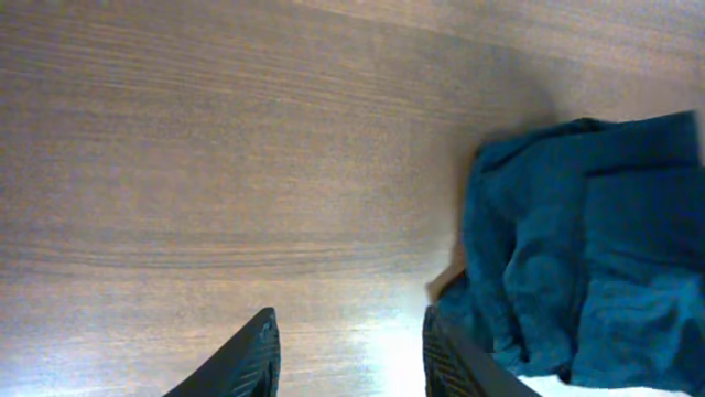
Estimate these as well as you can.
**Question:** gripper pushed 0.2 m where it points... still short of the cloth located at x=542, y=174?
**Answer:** Yes.

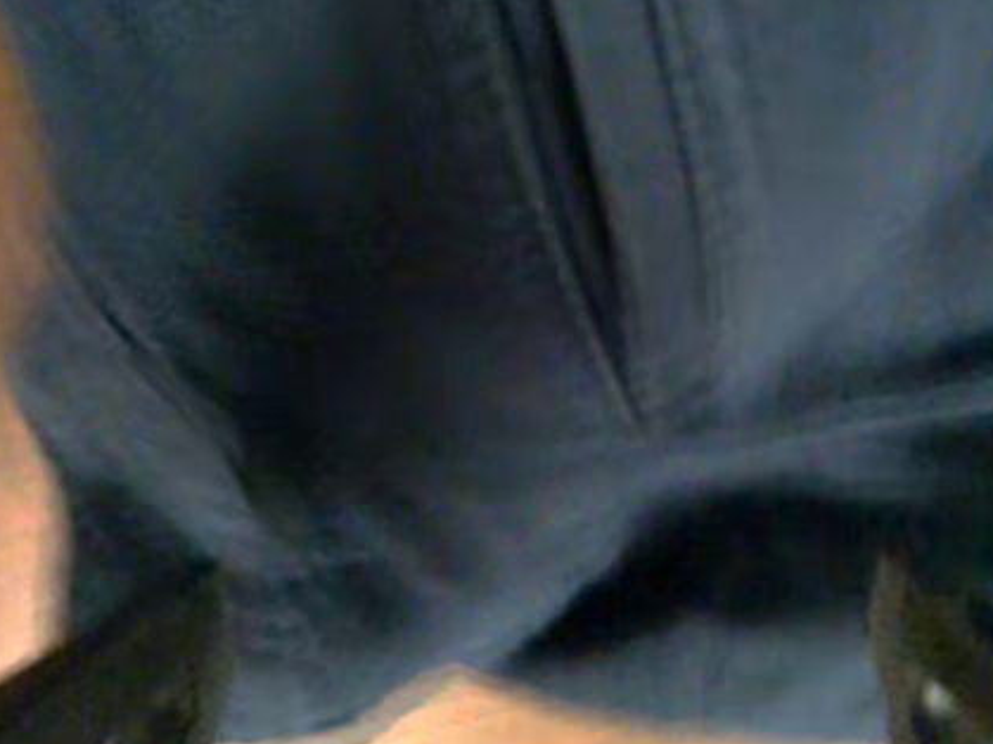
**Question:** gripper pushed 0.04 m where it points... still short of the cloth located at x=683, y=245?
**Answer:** Yes.

